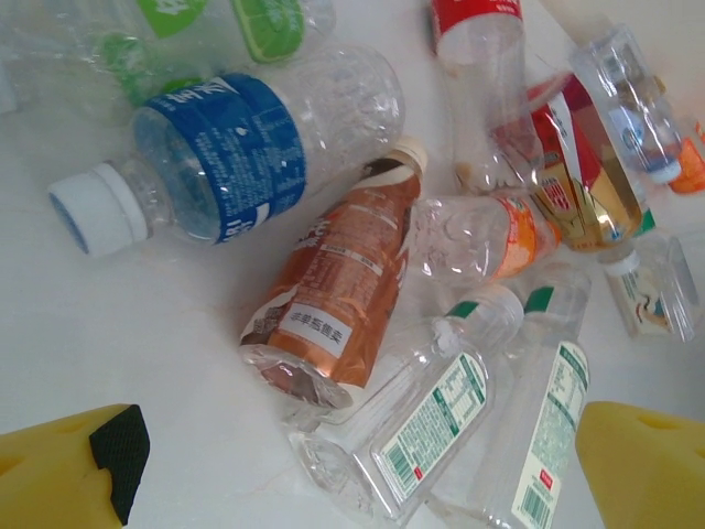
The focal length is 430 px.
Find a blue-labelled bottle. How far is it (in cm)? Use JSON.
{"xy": [231, 149], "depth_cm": 16.0}
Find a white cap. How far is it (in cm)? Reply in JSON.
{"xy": [99, 208], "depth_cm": 14.8}
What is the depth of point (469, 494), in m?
0.240
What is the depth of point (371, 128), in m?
0.214
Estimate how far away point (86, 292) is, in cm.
18.1
